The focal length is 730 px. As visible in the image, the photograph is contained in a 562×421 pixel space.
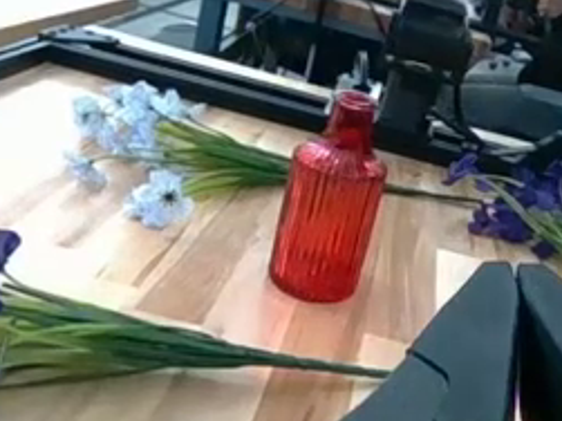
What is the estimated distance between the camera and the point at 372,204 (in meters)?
0.455

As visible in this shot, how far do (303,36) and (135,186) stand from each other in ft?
4.402

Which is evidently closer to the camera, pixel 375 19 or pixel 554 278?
pixel 554 278

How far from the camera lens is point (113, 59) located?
0.789 meters

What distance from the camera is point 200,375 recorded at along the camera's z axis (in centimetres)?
38.5

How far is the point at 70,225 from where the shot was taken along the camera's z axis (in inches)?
19.72

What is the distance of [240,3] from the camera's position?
178.9 cm

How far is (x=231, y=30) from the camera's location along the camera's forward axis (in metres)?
1.938

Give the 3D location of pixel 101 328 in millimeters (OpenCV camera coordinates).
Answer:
(-79, 54, 365)

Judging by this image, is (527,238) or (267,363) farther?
(527,238)

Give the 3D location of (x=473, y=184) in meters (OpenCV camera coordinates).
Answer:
(0.189, -0.025, 0.697)

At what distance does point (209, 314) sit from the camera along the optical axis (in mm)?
434

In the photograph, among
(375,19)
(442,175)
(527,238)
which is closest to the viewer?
(527,238)

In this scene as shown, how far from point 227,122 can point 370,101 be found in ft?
1.006

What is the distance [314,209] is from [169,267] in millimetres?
97

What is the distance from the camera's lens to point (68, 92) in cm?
71.8

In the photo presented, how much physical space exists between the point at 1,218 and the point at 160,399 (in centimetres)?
19.0

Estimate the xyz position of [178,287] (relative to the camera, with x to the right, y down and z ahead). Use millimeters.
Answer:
(-57, 45, 455)

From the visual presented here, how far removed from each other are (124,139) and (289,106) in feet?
0.623

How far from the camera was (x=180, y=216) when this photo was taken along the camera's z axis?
537 millimetres

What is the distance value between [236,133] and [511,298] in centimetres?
63.5

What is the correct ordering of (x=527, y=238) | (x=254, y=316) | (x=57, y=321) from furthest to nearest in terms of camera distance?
(x=527, y=238) > (x=254, y=316) > (x=57, y=321)

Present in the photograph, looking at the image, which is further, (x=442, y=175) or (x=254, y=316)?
(x=442, y=175)
